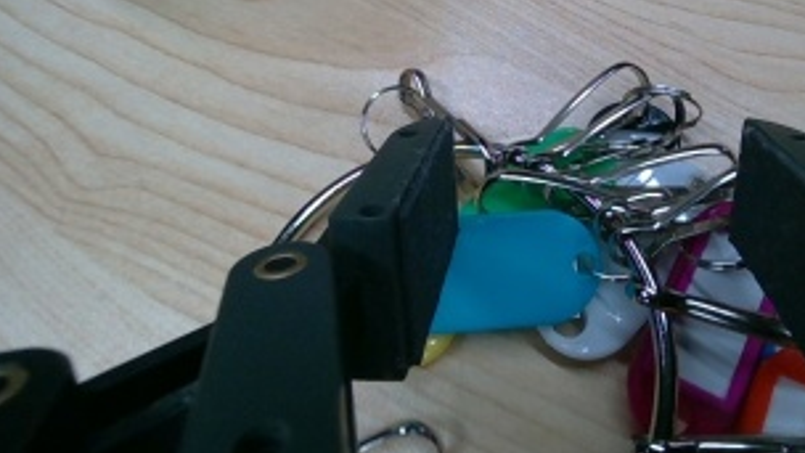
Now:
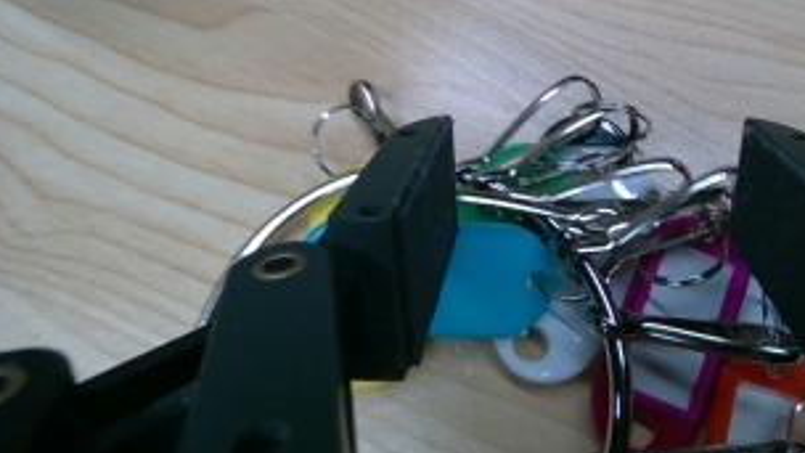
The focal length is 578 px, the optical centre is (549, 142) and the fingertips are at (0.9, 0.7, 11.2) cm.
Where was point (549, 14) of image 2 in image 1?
out of view
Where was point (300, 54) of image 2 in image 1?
[344, 24]
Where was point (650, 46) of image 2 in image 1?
[684, 19]
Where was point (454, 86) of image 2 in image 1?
[495, 55]
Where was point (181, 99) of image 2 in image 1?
[230, 64]
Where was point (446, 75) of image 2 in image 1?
[486, 45]
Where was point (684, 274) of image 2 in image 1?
[727, 258]
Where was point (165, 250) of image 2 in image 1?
[215, 205]
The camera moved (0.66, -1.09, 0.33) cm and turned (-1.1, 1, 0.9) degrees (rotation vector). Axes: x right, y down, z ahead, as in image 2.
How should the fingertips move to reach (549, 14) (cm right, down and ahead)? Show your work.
Match in image 1: out of view, so can't triangulate
Depth ≈ 15.1 cm
Right of the camera = (x − centre x) × depth ÷ focal length = (549 − 549) × 15.1 ÷ 578 = 0.0 cm
Down from the camera = (y − centre y) × depth ÷ focal length = (14 − 142) × 15.1 ÷ 578 = -3.3 cm
Offset = (right, down, depth) − fingertips = (0.0, -3.3, 15.1) − (0.9, 0.7, 11.2) = (-0.9, -4.0, 3.9) cm
Would closing now pinch that exact spot? no
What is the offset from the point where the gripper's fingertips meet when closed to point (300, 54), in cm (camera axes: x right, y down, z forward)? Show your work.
Match in image 1: (344, 24)
Lens distortion: small
Without the rotation = (344, 24) rotated by (1.1, -1, -0.9) degrees = (330, 15)
Shift in y = 15 − 54 = -39 px
Pixels from centre = 15 − 142 = -127 px
Depth = (focal length × move down − pixels from centre × move ahead) ÷ shift = (578 × (-1.09) − (-127) × 0.33) ÷ (-39) = (-630.02 − (-41.91)) ÷ (-39) = -588.11 ÷ (-39) = 15.1 cm
Right of the camera = (x − centre x) × depth ÷ focal length = (300 − 549) × 15.1 ÷ 578 = -6.5 cm
Down from the camera = (y − centre y) × depth ÷ focal length = (54 − 142) × 15.1 ÷ 578 = -2.3 cm
Offset = (right, down, depth) − fingertips = (-6.5, -2.3, 15.1) − (0.9, 0.7, 11.2) = (-7.4, -3.0, 3.9) cm
Would closing now pinch that exact spot? no
